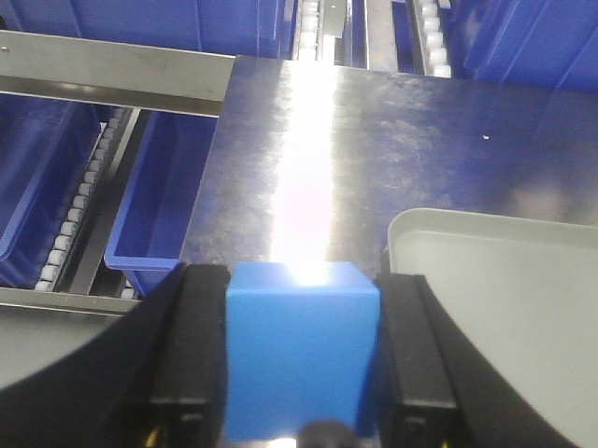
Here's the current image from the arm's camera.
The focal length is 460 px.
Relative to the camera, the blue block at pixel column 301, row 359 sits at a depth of 0.102 m.
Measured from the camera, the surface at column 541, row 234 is 0.332 m away.
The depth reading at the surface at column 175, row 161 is 1.070 m.
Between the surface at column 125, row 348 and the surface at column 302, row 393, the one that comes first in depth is the surface at column 125, row 348.
